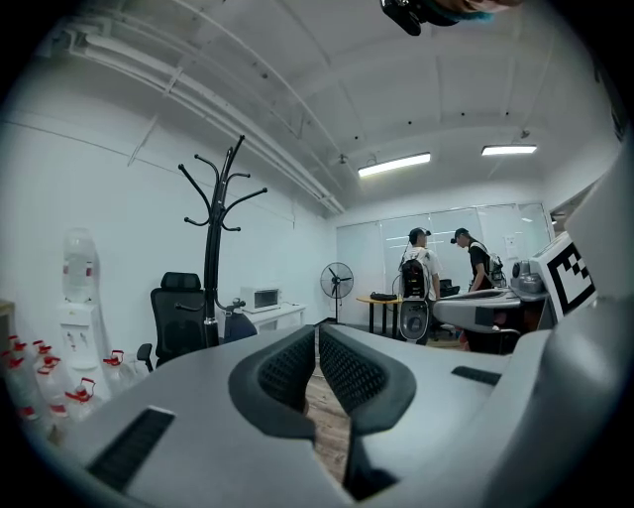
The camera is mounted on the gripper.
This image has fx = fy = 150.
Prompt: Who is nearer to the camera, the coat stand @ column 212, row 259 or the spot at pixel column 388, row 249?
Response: the coat stand @ column 212, row 259

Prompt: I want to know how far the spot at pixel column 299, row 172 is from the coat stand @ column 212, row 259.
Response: 2.19 m

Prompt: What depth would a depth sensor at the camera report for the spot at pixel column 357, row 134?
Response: 2.46 m

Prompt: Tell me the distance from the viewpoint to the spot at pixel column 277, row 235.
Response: 2.43 m

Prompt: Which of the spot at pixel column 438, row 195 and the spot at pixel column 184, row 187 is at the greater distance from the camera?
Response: the spot at pixel column 438, row 195

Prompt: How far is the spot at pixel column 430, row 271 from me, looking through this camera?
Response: 1.60 m

